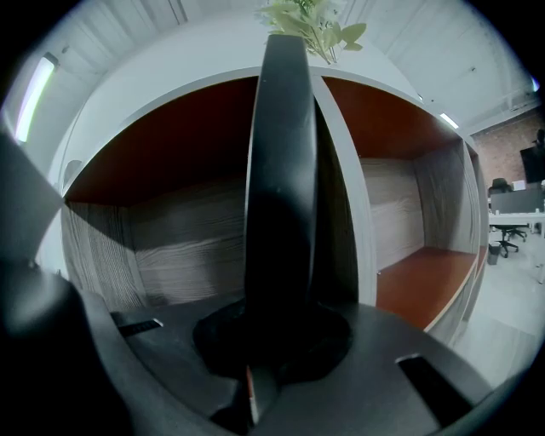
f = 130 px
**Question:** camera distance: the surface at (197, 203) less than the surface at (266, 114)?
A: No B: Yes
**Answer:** A

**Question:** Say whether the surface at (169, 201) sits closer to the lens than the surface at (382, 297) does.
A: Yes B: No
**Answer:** B

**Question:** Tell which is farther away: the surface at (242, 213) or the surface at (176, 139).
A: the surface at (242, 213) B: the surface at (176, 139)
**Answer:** A

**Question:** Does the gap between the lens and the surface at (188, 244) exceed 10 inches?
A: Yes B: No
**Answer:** B

